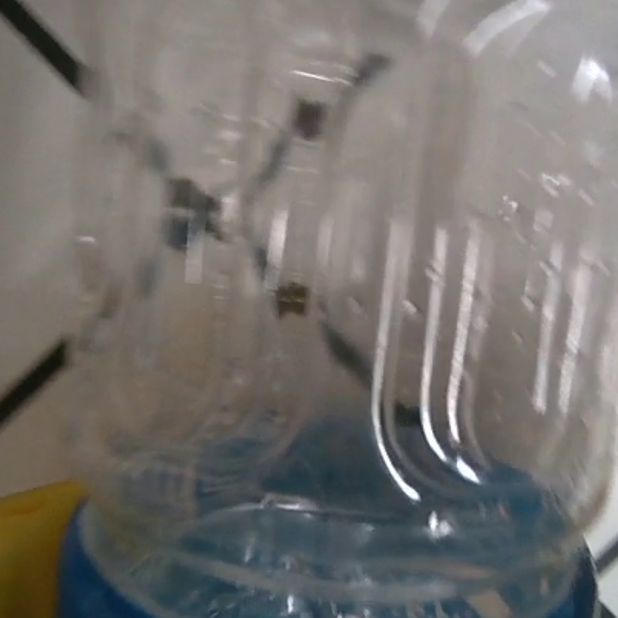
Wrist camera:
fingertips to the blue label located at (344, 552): Left: 0.8 cm / down: 0.3 cm / back: 0.6 cm
